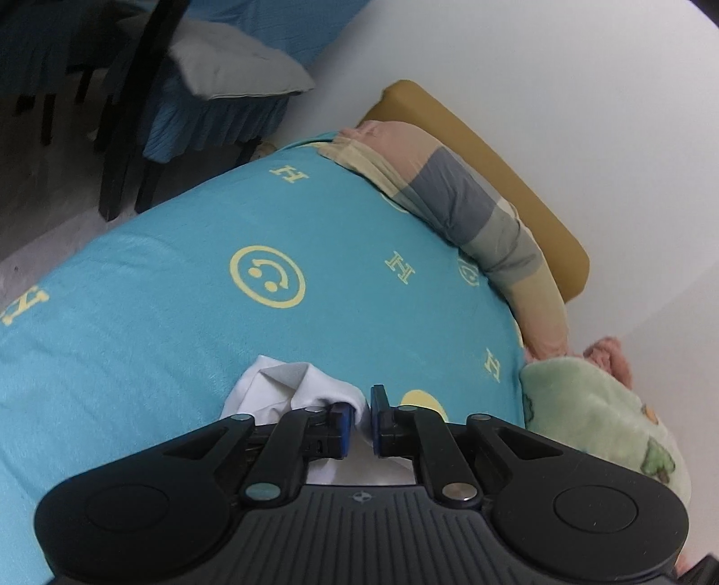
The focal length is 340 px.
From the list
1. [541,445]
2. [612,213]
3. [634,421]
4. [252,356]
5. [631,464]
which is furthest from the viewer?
[612,213]

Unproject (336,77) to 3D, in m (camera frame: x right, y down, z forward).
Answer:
(-0.084, -0.764, 0.894)

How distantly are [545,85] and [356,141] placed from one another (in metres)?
0.69

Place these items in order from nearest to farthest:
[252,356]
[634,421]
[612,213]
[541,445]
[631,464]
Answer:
[541,445] < [252,356] < [631,464] < [634,421] < [612,213]

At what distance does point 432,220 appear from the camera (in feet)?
1.96

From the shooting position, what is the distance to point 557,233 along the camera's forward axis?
2.864 feet

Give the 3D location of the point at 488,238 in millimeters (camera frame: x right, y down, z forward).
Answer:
(245, -144, 608)

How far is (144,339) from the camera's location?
195 mm

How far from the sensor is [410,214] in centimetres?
59.8

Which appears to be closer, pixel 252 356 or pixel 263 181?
pixel 252 356

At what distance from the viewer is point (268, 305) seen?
0.28m

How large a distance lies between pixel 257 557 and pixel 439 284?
1.606 ft

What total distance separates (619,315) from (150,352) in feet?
4.51

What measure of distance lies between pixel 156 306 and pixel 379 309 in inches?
9.27

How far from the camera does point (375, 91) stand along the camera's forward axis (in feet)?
2.92

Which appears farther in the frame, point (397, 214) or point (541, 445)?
point (397, 214)

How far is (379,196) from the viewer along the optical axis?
0.55 m

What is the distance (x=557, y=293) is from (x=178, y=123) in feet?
3.02

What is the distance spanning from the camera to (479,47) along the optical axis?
0.72 meters

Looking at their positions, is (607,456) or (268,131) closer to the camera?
(607,456)

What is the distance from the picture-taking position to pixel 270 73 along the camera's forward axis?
1.985 feet

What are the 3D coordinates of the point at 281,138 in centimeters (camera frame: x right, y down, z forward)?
(-29.1, -62.1, 106.0)

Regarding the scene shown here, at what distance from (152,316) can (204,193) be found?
0.18 m
